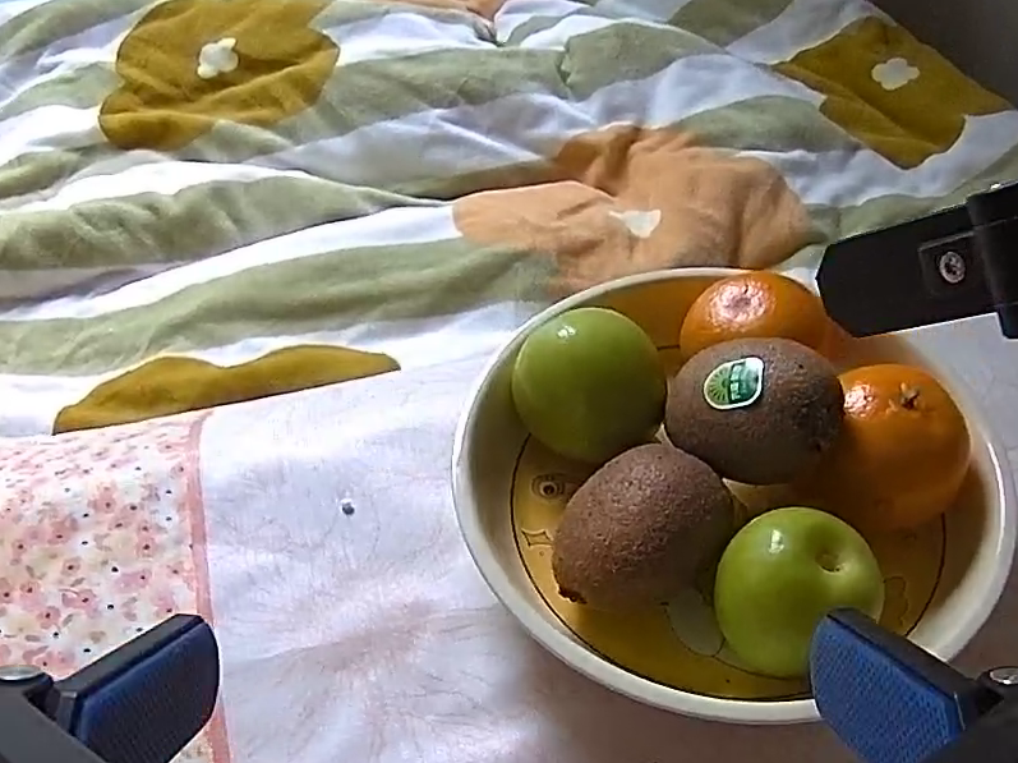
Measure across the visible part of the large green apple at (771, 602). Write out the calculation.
Actual size: about 5.1 cm
Edges: (726, 640), (856, 533)
Size in the image = sqrt((856 - 726)^2 + (640 - 533)^2) = 168 px
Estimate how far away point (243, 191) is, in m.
0.786
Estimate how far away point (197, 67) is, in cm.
89.3
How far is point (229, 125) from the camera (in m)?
0.839
